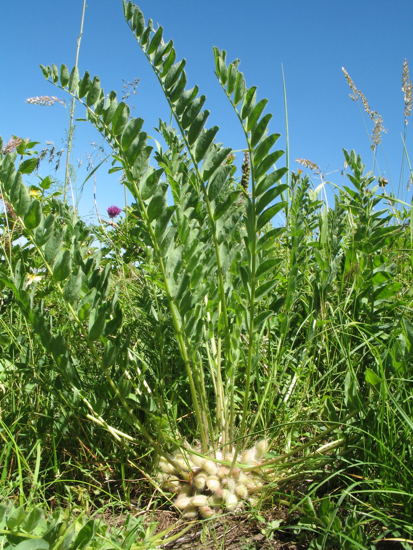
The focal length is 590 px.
Q1. How far is the broad green leaf located at column 73, row 286 from where the picture was taken? Report lengths in centimeters. Digits only.
A1. 53.1

Q2. How far is the spot at pixel column 45, row 421 from where the picture was taken? Report lengths in centimeters. Digits only.
A2. 62.8

Q3. How far is the green leaflet located at column 53, row 244 from where the picture was taken? Report lengths in centimeters. Digits only.
A3. 53.6

Q4. How far is the seedpod cluster located at column 211, row 480 from where the picture was taken? Report lengths in centimeters. Digits only.
A4. 56.2

Q5. How far is the spot at pixel column 187, row 267 from where the picture was taken? Report lengths in centimeters. Digits only.
A5. 57.4

Q6. How far is the spot at pixel column 197, row 206 from where the picture was taken? Report lengths in centimeters. Digits only.
A6. 68.3

Q7. How far into the scene is the spot at pixel column 5, row 400, counting from the camera? Report lengths in centimeters. Digits only.
A7. 65.2

